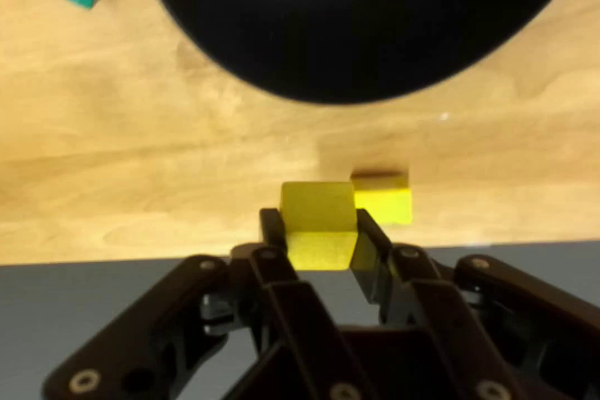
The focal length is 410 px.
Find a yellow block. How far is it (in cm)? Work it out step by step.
Pixel: (318, 210)
Opposite edges: (318, 182), (318, 269)
Apparent size = 269 - 182 = 87 px
True size ~ 3.6 cm
Distance = focal length * true size / apparent size = 410 * 3.6 / 87 = 17.0 cm
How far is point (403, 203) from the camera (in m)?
0.29
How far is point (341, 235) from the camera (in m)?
0.16
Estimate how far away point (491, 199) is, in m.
0.33
